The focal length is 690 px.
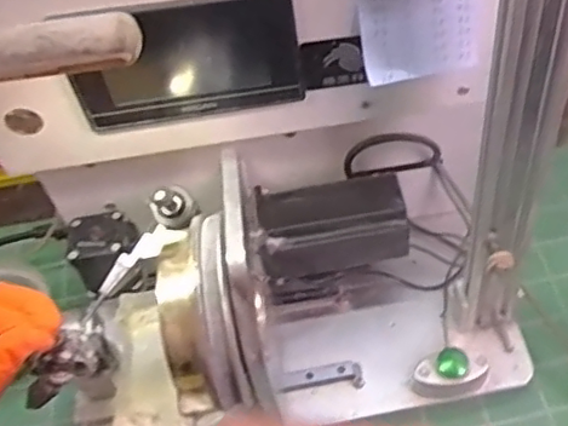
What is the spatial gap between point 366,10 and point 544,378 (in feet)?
1.112

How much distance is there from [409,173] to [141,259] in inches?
10.03

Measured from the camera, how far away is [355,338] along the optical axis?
58.0 centimetres

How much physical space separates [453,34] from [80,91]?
22.9cm

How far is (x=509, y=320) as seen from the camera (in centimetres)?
55.1

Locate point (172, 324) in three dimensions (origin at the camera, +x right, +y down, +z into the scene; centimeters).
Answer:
(-6.0, 6.2, 41.0)

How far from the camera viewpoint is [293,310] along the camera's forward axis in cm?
59.4

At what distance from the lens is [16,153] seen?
47.5cm

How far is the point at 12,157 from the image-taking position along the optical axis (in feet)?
1.568

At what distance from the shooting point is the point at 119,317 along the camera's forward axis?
23.25 inches

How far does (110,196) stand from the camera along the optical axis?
1.896ft

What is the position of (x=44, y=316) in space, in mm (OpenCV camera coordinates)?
(-138, 60, 441)

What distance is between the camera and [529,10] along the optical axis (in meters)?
0.310

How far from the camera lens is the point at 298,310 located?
1.950ft

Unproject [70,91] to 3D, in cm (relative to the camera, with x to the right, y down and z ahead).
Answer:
(-12.4, -7.4, 42.9)

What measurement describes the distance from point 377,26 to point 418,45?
0.030 metres
